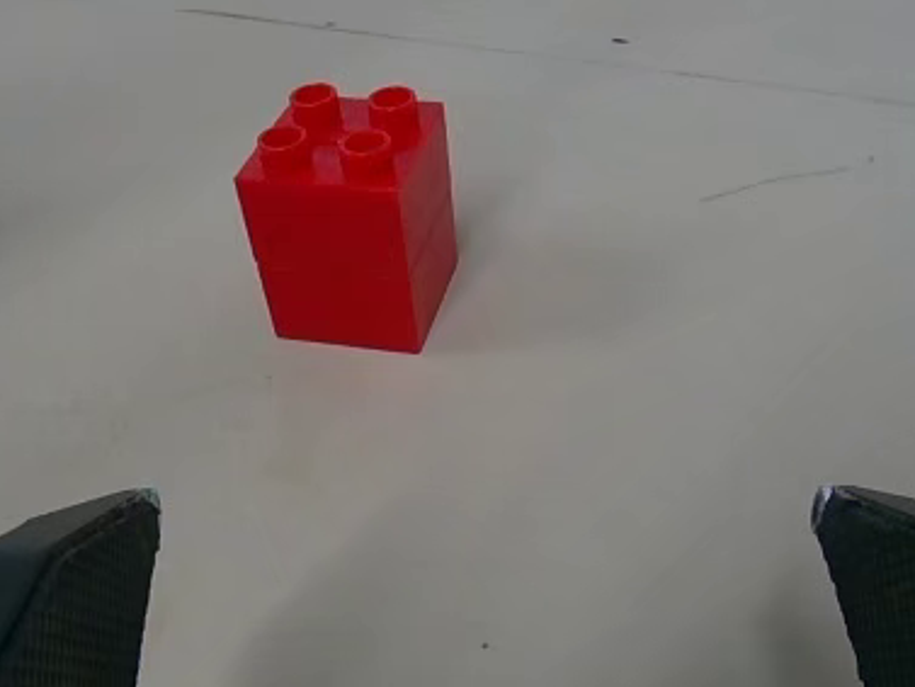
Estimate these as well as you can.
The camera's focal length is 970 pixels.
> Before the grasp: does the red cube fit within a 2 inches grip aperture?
Yes.
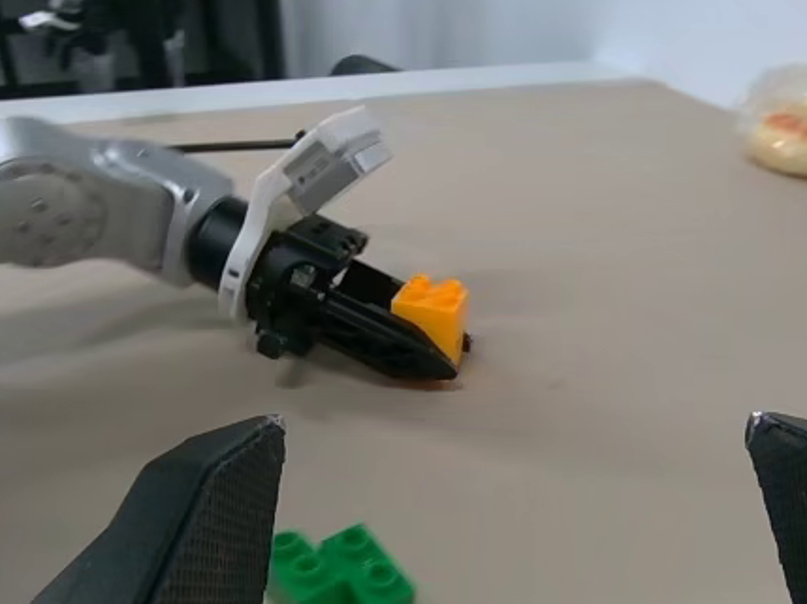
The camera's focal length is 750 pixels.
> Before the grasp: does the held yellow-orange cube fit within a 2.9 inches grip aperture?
Yes.
